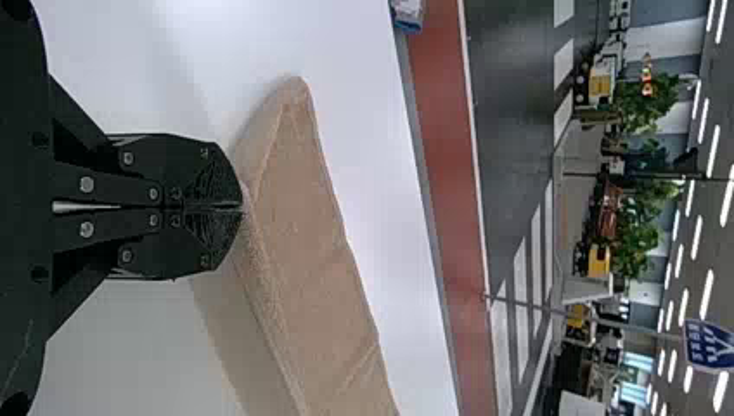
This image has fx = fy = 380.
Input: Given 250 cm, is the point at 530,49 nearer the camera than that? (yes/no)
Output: no
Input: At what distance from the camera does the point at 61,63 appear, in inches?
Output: 9.5 in
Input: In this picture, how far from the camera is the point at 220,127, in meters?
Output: 0.338 m
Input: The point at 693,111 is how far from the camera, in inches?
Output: 392.3 in
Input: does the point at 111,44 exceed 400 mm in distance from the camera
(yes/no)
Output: no
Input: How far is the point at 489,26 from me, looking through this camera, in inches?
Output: 128.2 in
